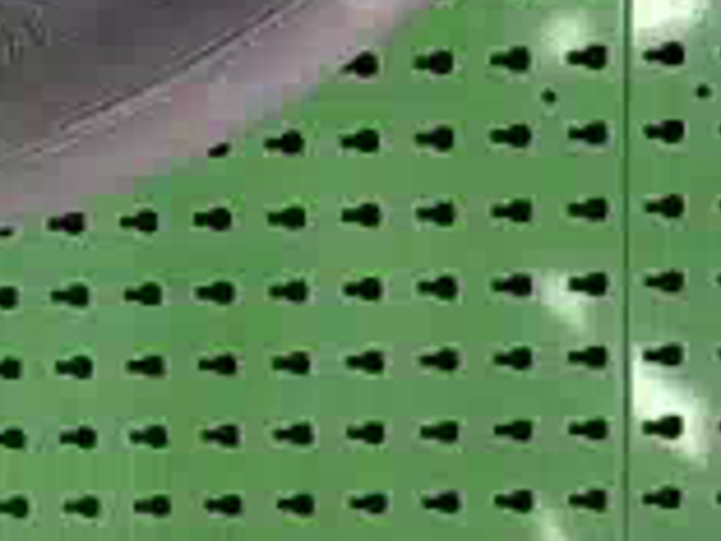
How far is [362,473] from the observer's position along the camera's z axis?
0.698 meters

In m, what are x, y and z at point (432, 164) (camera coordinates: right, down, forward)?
(0.045, -0.071, 0.665)

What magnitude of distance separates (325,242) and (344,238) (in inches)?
0.50

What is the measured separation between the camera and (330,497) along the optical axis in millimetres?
699

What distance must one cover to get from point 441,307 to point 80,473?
0.900 feet

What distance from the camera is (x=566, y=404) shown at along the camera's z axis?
0.695 meters

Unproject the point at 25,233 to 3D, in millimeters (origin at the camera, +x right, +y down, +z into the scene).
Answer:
(-229, -25, 663)

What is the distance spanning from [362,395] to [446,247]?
0.115 meters

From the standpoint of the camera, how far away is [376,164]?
664 mm

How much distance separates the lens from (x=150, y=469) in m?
0.691

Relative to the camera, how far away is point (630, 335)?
2.262ft

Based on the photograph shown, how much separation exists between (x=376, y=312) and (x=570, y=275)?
131 millimetres

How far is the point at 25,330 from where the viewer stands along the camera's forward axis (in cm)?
67.2

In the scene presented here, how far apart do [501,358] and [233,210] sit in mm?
207

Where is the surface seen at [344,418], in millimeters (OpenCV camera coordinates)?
(-13, 100, 691)

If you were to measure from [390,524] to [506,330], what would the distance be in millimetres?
156

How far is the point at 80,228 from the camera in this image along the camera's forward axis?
66.4 cm

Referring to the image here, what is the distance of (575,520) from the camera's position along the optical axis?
0.708m
